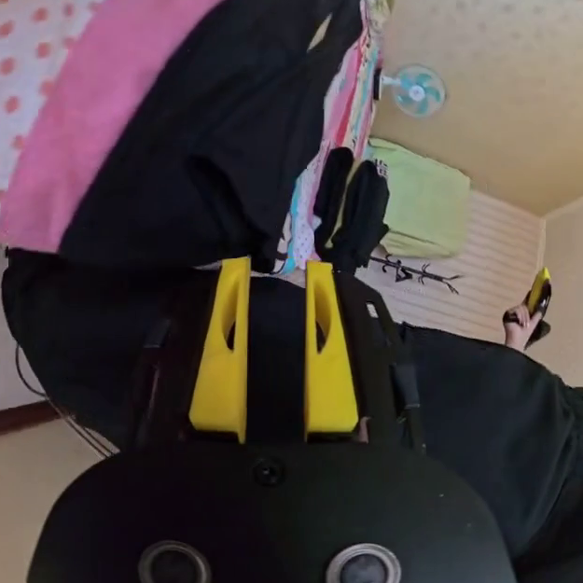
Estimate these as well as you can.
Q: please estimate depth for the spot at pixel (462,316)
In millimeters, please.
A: roughly 2529 mm
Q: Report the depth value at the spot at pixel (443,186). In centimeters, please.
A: roughly 228.1 cm
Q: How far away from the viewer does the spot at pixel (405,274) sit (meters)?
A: roughly 2.599 m
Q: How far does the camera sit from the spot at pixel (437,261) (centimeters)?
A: roughly 254.3 cm
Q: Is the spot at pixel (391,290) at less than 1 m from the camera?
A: no
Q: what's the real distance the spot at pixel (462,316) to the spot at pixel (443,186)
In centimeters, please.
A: roughly 140.7 cm
